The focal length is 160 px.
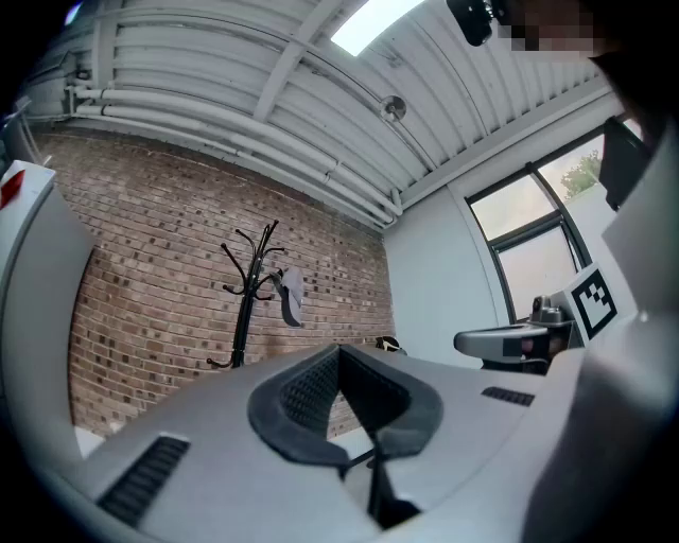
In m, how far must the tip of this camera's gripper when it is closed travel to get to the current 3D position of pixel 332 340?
1.230

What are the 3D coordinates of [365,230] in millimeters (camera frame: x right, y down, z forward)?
(342, -524, 2052)

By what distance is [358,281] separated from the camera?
64.46 inches

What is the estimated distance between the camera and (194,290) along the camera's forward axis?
73.9 centimetres

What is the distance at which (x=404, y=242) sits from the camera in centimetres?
198.9

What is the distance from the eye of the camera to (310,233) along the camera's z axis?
1.438 meters

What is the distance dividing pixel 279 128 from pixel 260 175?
1.619 ft

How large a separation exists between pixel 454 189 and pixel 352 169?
1.236m

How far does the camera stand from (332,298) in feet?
4.472

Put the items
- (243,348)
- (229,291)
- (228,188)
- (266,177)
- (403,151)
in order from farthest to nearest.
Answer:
(403,151)
(266,177)
(228,188)
(229,291)
(243,348)

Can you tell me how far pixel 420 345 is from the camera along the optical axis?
1.501 metres

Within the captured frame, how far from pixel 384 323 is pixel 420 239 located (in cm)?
110.3

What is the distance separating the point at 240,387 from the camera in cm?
5.4

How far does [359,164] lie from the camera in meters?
1.628

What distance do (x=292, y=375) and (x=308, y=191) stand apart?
176.0 cm

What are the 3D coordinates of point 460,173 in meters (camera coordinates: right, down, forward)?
(1.415, -1.133, 1.430)

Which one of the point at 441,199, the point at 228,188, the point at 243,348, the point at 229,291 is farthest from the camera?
the point at 441,199

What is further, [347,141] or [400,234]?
[400,234]

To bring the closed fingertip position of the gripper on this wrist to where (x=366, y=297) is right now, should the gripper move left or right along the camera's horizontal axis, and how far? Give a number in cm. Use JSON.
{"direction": "right", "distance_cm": 27.5}

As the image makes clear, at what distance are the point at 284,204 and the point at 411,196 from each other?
157.3 cm

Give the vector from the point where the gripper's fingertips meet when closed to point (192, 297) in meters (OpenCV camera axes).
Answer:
(-0.848, 0.102, 0.611)

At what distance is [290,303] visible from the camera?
2.011 ft

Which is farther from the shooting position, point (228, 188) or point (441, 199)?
point (441, 199)

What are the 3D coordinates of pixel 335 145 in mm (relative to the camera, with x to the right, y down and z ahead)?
(-37, -1285, 1404)

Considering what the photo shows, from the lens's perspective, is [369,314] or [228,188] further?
[369,314]

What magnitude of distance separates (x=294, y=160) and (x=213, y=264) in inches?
40.85

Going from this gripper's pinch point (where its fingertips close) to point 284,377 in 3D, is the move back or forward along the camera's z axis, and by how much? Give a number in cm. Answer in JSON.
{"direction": "back", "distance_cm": 4.4}
